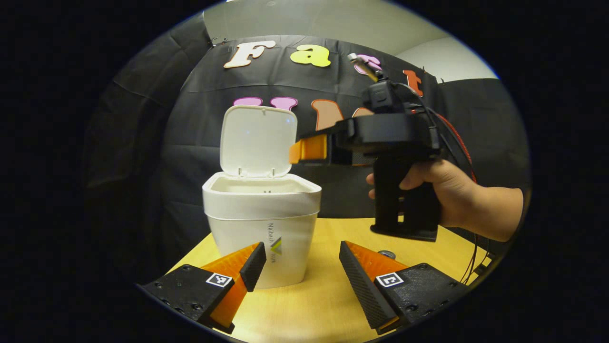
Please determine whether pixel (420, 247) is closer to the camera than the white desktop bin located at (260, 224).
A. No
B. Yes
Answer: A. No
